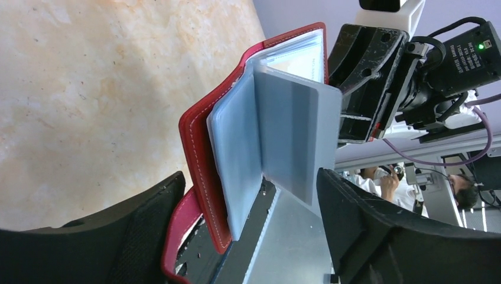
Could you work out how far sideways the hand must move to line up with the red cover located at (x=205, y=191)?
I'd say 2.4 centimetres left.
